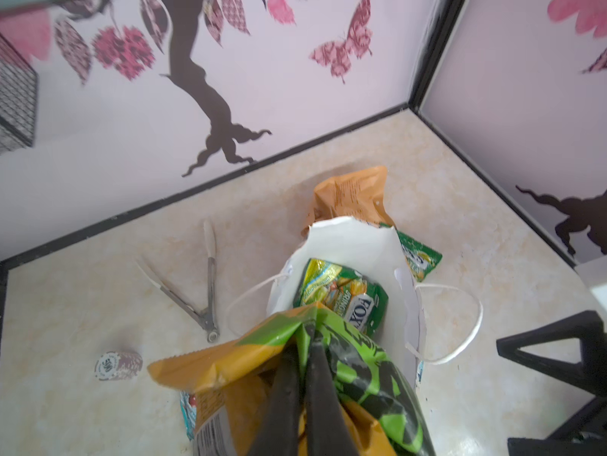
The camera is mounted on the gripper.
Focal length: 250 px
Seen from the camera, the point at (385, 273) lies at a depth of 37.3 cm.
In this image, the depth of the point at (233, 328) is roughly 50.3 cm.
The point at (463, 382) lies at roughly 46.2 cm from the camera.
